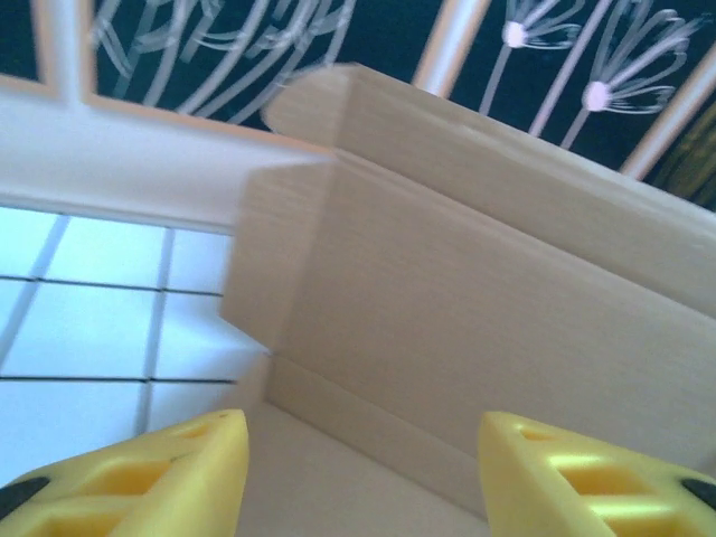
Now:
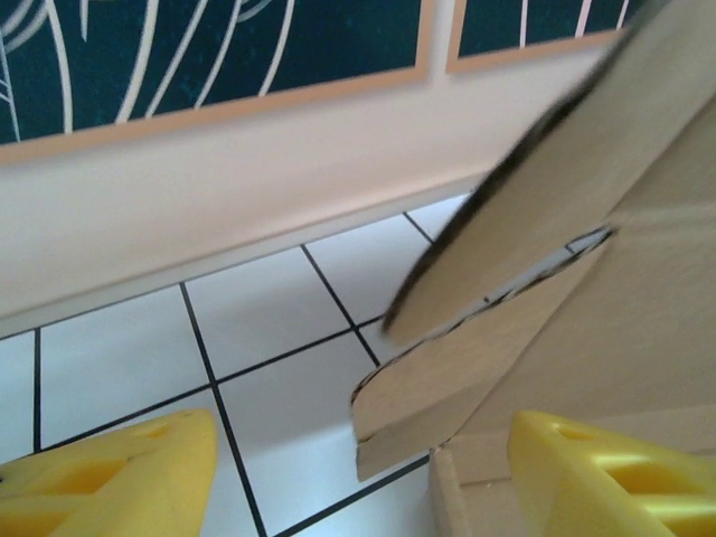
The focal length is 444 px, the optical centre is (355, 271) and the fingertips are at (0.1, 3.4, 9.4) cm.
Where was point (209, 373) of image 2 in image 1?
[161, 283]
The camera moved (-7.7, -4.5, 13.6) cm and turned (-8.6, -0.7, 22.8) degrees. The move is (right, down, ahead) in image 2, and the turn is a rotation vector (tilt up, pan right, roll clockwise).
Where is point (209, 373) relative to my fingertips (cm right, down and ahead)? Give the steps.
In image 1: (161, 283)
Lens distortion: small
Without the rotation = (161, 283) rotated by (8.6, 0.7, -22.8) degrees = (175, 291)
Parallax in y = 291 - 373 = -82 px
Pixels from centre = 291 - 271 = 20 px
Depth = (focal length × move down - pixels from centre × move ahead) / parallax = (444 × (-4.5) - 20 × 13.6) / (-82) = (-1998 - 272) / (-82) = -2270 / (-82) = 27.7 cm
Right of the camera = (x - centre x) × depth / focal length = (209 - 355) × 27.7 / 444 = -9.1 cm
Down from the camera = (y - centre y) × depth / focal length = (373 - 271) × 27.7 / 444 = 6.4 cm
Offset = (right, down, depth) - fingertips = (-9.1, 6.4, 27.7) - (0.1, 3.4, 9.4) = (-9.2, 3.0, 18.3) cm
If I closed now, would that point be between the fingertips? no
